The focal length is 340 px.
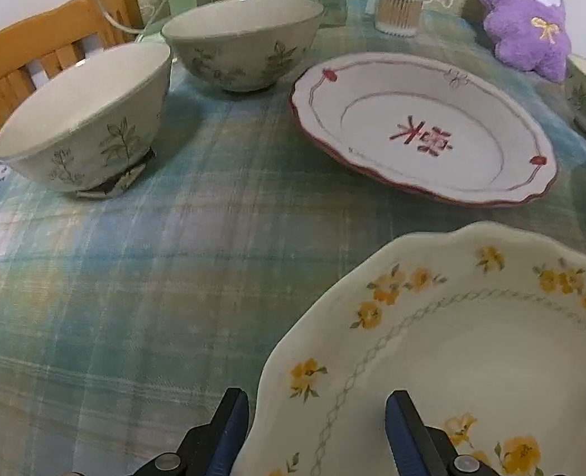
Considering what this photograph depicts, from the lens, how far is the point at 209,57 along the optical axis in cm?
20.9

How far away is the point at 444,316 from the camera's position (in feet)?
0.417

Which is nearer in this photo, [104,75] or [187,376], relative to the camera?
[187,376]

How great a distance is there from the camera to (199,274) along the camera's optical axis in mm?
165

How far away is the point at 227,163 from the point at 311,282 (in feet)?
0.333

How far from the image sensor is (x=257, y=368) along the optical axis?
0.135 m

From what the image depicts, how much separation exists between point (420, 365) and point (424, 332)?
0.014 metres

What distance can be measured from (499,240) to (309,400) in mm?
103

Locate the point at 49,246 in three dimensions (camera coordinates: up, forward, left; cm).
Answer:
(0.3, 18.6, 16.1)

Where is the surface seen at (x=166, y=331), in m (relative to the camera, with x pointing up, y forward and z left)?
(-0.041, 0.147, 0.059)

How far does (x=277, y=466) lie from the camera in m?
0.086

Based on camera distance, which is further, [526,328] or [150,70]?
[150,70]

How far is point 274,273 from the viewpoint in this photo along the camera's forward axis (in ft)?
0.534

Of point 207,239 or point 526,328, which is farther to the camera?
point 207,239

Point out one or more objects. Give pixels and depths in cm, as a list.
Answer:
- green plaid cloth (118, 281): 16.6 cm
- red-trimmed plate (424, 136): 21.8 cm

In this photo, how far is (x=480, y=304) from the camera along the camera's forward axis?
0.424ft

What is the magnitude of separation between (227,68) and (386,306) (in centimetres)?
19.4

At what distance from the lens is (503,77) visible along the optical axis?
1.029 ft
